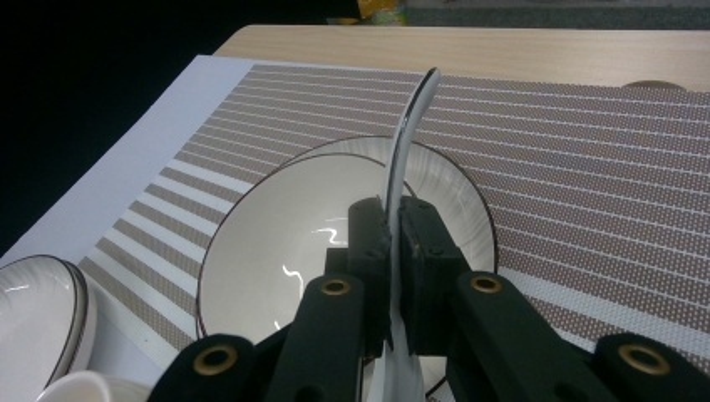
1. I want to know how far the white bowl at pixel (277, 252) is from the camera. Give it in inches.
8.4 in
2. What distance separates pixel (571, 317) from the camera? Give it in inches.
7.1 in
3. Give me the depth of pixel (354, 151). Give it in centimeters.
26.1 cm
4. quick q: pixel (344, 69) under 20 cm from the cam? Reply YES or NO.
NO
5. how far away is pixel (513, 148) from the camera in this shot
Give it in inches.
9.8 in
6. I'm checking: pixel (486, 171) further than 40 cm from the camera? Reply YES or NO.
NO
